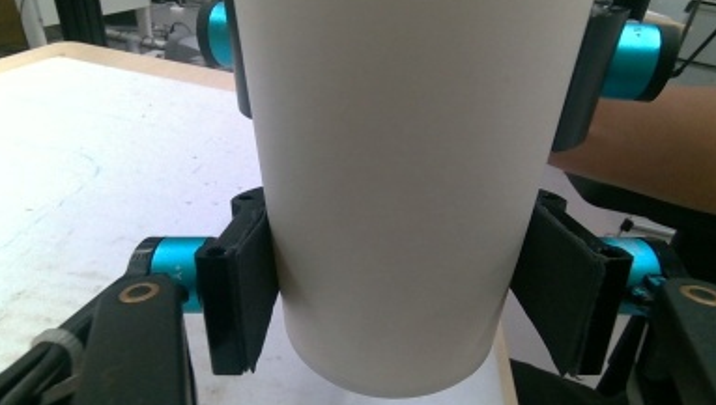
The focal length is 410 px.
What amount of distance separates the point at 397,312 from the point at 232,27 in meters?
0.065

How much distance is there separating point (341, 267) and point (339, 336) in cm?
1.9

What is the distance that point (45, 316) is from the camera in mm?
208

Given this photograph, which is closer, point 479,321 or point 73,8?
point 479,321

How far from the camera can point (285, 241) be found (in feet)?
0.273

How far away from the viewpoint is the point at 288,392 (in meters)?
0.196

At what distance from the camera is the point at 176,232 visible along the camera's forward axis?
0.275 m

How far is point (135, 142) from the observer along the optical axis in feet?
1.186

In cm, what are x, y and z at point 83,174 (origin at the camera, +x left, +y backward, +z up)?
(21.1, -31.1, 2.2)

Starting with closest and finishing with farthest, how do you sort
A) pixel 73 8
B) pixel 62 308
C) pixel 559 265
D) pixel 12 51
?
pixel 559 265 < pixel 62 308 < pixel 73 8 < pixel 12 51

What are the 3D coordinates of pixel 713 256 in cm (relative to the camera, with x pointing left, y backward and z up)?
(-31.4, -35.5, -4.8)

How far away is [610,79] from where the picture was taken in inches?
3.31

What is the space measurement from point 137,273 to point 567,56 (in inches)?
3.31

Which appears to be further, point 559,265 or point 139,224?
point 139,224

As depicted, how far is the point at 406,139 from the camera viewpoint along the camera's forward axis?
61 millimetres

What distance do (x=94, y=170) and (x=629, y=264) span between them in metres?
0.356

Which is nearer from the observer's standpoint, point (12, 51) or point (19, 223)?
point (19, 223)

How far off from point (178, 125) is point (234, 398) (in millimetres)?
295

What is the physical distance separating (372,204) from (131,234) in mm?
251

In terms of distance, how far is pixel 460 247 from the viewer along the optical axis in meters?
0.074

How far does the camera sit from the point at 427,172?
0.064 m

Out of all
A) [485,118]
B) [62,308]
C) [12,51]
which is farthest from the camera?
[12,51]

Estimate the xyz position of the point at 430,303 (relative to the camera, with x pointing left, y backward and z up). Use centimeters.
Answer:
(-1.4, -7.9, -2.0)
